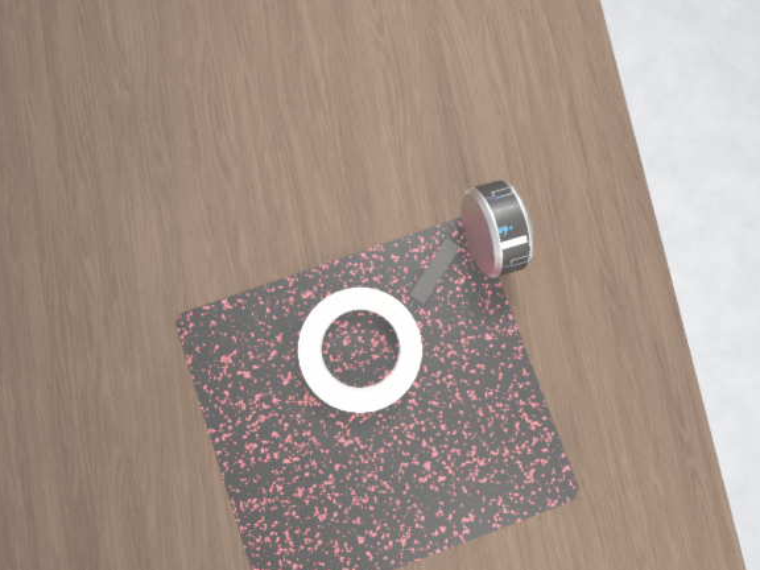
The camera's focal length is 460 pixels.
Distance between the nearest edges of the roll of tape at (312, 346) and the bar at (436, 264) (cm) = 1.4
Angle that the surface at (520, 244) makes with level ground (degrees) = 34
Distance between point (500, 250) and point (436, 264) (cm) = 8.6
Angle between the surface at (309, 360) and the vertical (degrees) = 90
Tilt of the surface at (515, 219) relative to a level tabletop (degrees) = 3
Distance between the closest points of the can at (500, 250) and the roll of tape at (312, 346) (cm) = 7.9
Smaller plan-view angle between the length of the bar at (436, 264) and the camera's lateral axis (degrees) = 57
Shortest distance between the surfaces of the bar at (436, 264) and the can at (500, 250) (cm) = 0.8
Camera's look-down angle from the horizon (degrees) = 84
